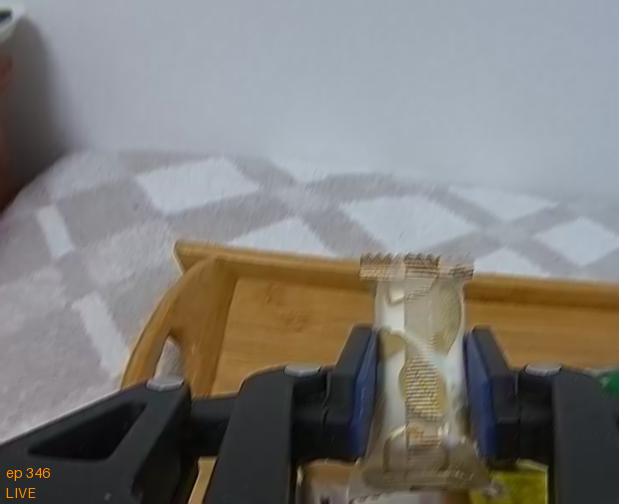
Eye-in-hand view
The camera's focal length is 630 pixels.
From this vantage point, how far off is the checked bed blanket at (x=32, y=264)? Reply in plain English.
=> It's about 44.3 cm away.
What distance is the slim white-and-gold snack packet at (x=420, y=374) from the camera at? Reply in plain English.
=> Approximately 13.1 cm.
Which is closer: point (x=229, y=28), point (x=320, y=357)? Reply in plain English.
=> Point (x=320, y=357), it seems.
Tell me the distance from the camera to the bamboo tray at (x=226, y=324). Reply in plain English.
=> Looks like 38.1 cm.
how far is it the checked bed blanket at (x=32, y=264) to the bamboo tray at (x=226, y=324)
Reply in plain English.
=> That's roughly 17.3 cm.
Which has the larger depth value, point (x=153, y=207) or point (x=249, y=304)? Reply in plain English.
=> Point (x=153, y=207) is the more distant one.
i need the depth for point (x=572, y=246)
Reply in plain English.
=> 51.0 cm from the camera.
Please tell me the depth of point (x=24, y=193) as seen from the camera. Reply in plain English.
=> 53.2 cm or so.
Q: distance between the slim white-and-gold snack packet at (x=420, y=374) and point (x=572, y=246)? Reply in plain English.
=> It comes to 43.0 cm.
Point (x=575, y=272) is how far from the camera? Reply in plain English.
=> 47.2 cm, roughly.
